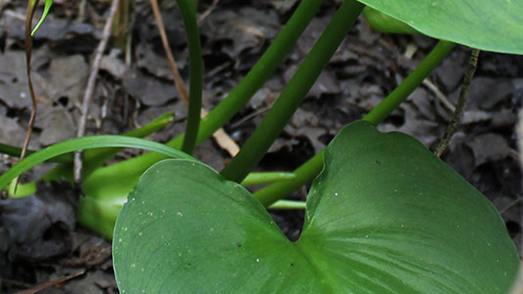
As far as I can tell, the plant stem near <369, 118> is 30.7 centimetres from the camera.
